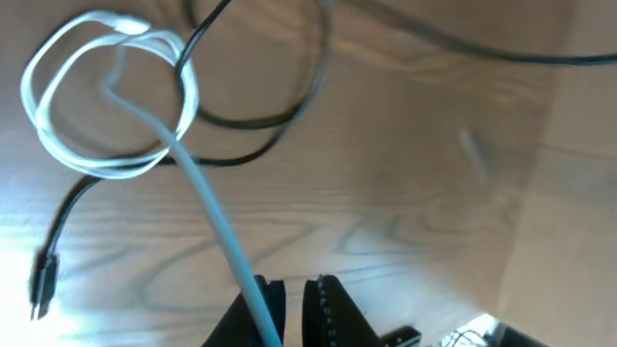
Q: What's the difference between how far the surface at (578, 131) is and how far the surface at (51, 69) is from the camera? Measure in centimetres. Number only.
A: 53.0
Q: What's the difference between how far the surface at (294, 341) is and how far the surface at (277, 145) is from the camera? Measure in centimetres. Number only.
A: 9.2
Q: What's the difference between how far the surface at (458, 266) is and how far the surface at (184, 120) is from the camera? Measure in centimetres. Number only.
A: 41.1
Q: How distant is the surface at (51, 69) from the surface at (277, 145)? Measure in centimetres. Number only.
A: 19.1
